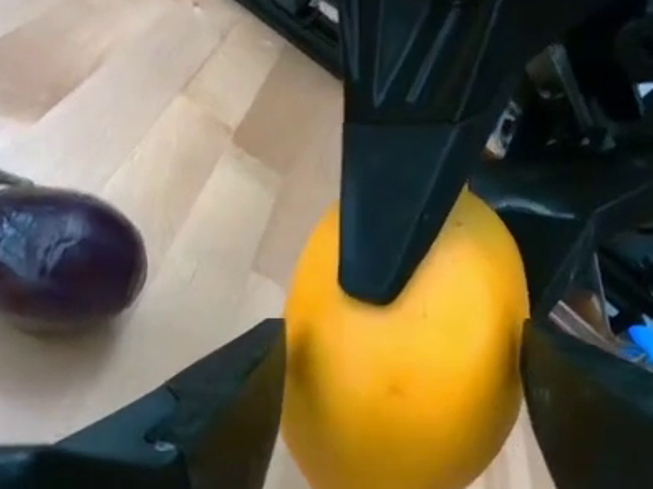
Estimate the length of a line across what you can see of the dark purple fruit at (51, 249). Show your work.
True size ≈ 5.5 cm
Edge pixels: (51, 188), (51, 332)
Apparent size = 332 − 188 = 144 px
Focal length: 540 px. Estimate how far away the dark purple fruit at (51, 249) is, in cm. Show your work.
Depth = focal length × true size / apparent size = 540 × 5.5 / 144 = 20.6 cm
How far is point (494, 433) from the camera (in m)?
0.108
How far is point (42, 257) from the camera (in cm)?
19.0
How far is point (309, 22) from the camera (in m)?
0.529
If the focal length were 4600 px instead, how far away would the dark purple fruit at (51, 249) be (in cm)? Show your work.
Depth = focal length × true size / apparent size = 4600 × 5.5 / 144 = 175.7 cm
